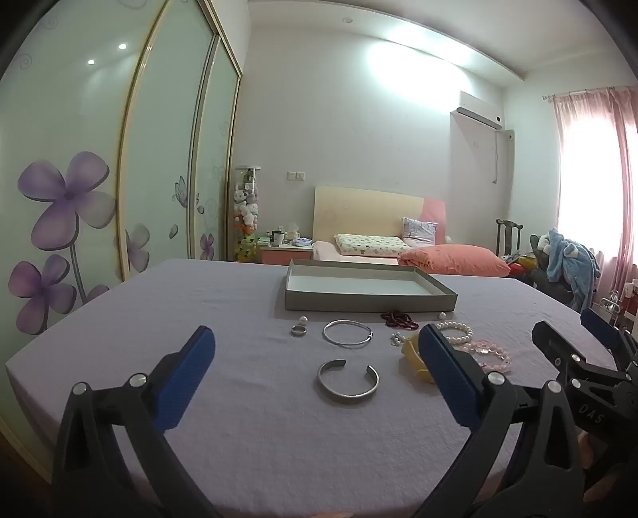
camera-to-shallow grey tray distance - 16.0 inches
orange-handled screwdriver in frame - no
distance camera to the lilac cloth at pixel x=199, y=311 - 14.3 inches
